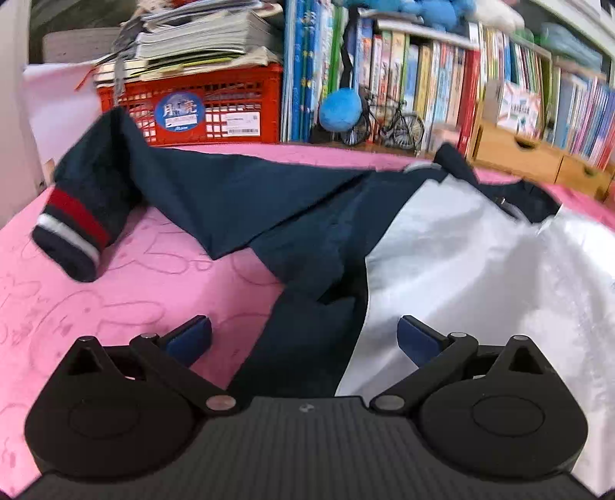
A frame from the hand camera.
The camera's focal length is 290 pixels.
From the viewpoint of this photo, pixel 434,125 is 46.2 cm away.
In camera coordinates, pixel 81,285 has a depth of 16.4 cm.
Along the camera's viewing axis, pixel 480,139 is 43.4 cm out.
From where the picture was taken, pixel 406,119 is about 46.1 cm away.
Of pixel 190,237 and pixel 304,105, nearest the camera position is pixel 190,237.
